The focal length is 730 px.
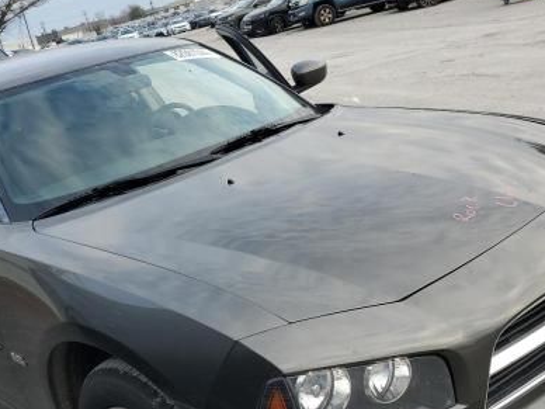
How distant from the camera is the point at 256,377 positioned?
1.71m

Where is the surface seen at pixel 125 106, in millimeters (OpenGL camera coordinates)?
(-642, 429, -3179)

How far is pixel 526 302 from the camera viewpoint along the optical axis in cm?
191

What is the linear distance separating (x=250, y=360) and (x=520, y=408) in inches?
28.0

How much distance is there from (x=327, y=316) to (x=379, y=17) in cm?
2515

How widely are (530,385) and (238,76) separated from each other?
2.32 m

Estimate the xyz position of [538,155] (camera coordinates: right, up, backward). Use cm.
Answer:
(96, 18, -276)

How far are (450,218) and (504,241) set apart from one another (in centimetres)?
18

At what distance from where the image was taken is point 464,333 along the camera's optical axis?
5.89ft

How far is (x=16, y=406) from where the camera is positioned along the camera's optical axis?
287 centimetres

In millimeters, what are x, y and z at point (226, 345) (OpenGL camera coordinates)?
(-111, -342, -1770)

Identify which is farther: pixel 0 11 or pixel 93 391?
pixel 0 11

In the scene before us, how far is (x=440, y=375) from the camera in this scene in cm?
179

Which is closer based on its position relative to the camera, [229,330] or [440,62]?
[229,330]

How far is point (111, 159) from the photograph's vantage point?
2904 millimetres

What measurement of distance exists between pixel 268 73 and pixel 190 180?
1870mm

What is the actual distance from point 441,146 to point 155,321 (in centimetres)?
143

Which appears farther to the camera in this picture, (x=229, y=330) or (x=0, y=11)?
(x=0, y=11)

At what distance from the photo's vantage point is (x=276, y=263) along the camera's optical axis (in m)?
2.04

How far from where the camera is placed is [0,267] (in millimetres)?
2526

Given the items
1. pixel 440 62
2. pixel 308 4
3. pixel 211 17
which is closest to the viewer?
pixel 440 62

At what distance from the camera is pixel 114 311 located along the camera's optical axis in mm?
2057

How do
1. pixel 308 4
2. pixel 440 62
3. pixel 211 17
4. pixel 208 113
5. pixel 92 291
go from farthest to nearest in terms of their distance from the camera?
pixel 211 17 > pixel 308 4 > pixel 440 62 > pixel 208 113 > pixel 92 291
